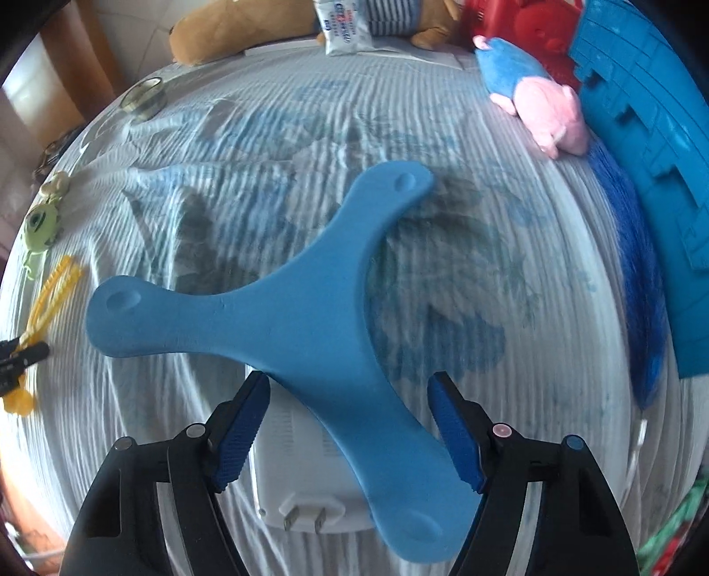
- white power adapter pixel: (x=306, y=483)
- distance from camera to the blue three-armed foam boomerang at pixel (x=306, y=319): 0.122 m
